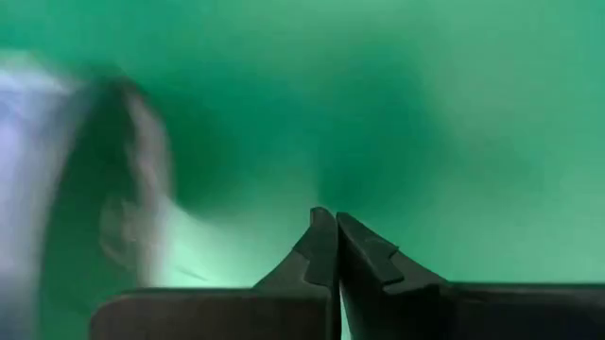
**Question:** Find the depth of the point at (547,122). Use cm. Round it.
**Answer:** 10 cm

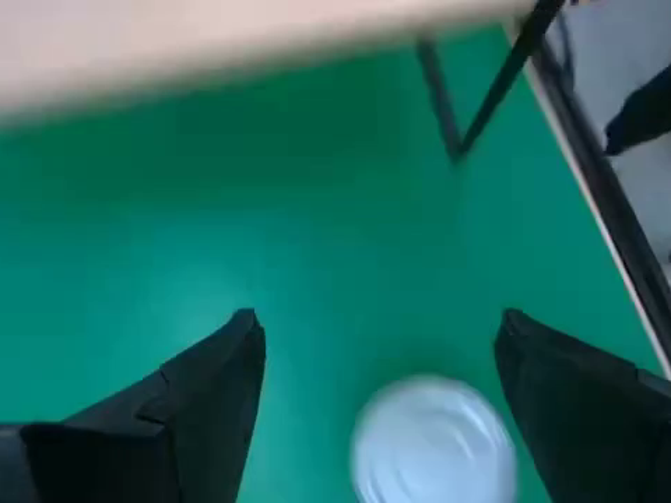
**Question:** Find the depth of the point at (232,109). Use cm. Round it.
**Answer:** 33 cm

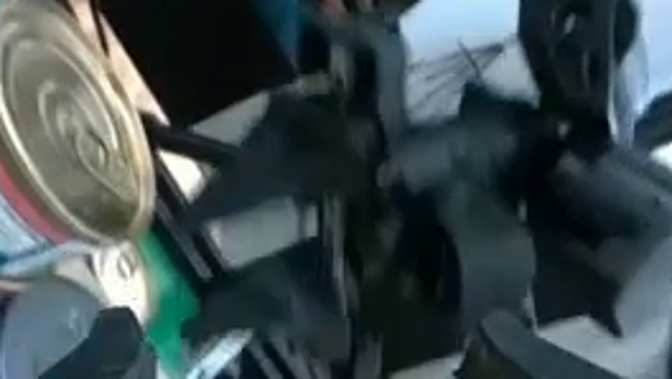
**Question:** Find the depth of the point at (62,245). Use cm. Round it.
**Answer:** 25 cm

